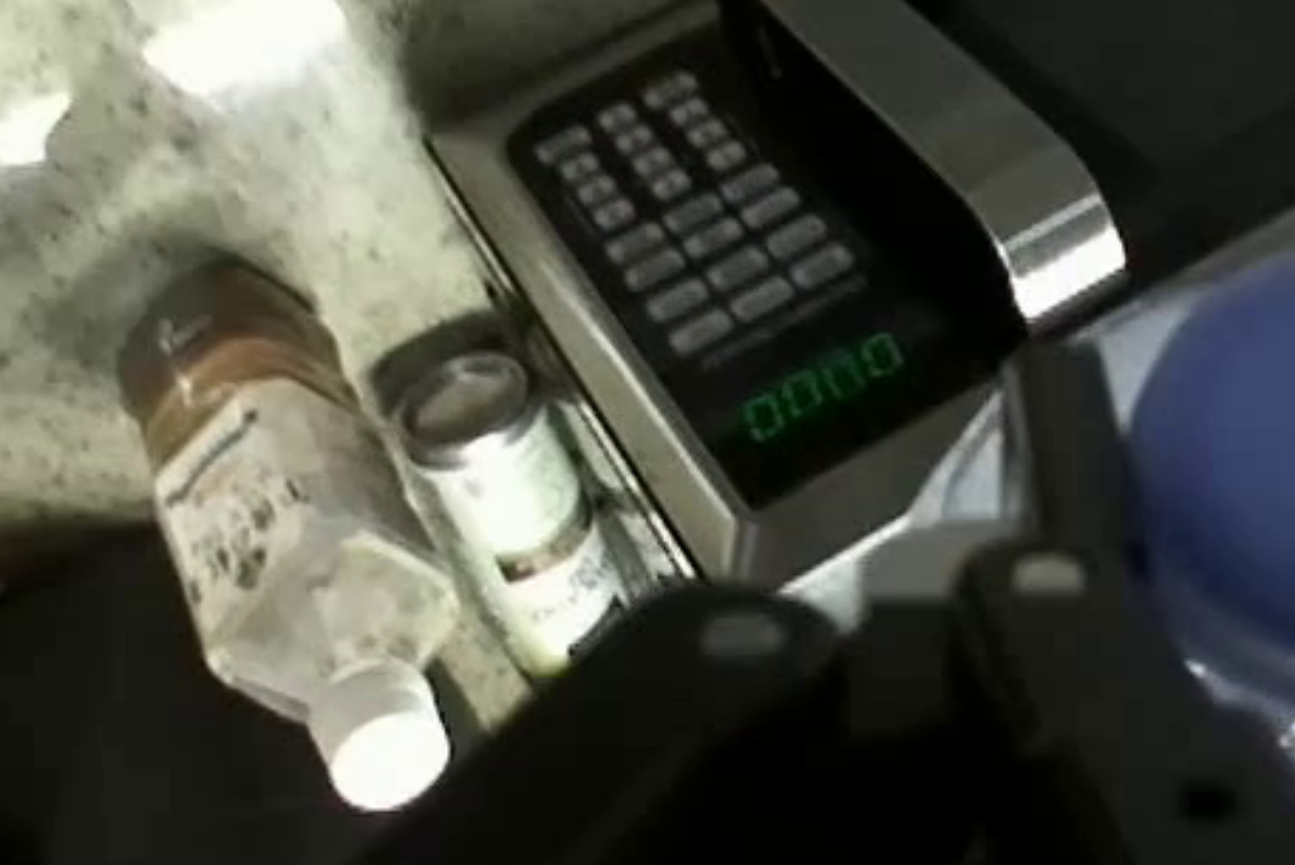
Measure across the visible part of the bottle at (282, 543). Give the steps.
Actual size ≈ 6.6 cm
Endpoints: (185, 591), (401, 485)
Size in the image = √((401 - 185)² + (591 - 485)²) = 241 px
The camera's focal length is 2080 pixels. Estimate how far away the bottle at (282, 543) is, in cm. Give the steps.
Depth = focal length · actual size / size in the image = 2080 · 6.6 / 241 = 57.0 cm
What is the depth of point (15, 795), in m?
0.628
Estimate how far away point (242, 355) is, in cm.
64.7
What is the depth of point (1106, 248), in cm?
52.4
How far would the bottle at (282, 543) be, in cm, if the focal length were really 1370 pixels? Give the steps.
Depth = focal length · actual size / size in the image = 1370 · 6.6 / 241 = 37.5 cm
